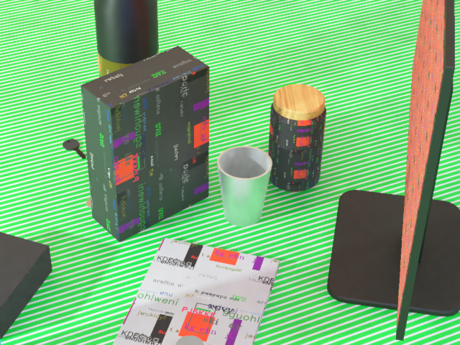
Give me the direct distance from the cup @ x=244, y=192 to the key @ x=74, y=146. (in feet)
1
Can you tell how far the monitor @ x=381, y=213 is from the camera (feet)?
4
farther from camera: the key @ x=74, y=146 than pixel x=189, y=76? Answer yes or no.
Yes.
Depth reading at the jar @ x=296, y=137 (feet)?
4
Distance of the cup @ x=244, y=192 from camera < 7.8ft? Answer yes or no.
Yes.
Answer this for the image: pixel x=178, y=335 closer to the camera than pixel x=323, y=79? Answer yes or no.
Yes.
